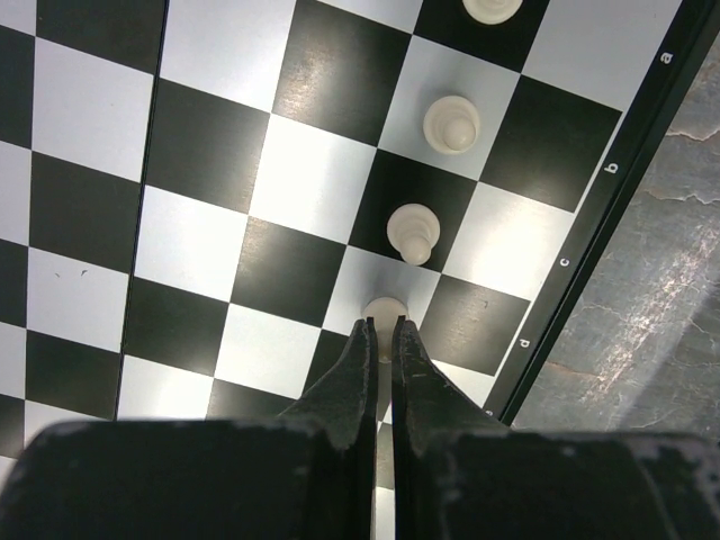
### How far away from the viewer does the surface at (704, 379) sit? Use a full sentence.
The distance between the lens and the surface at (704, 379) is 0.183 metres.

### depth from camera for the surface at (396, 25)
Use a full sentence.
The camera depth at the surface at (396, 25) is 0.128 metres.

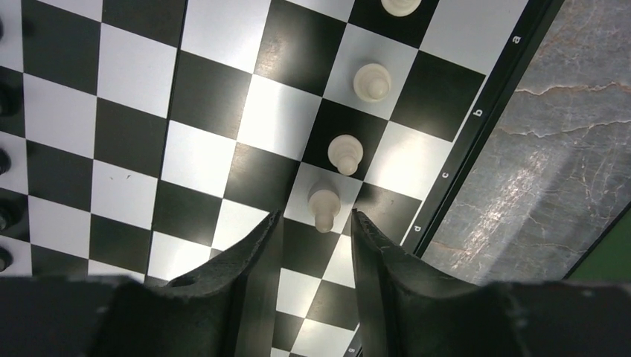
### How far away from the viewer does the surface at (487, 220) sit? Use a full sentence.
The distance between the lens and the surface at (487, 220) is 0.182 metres.

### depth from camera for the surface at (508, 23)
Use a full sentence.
The camera depth at the surface at (508, 23) is 0.128 metres.

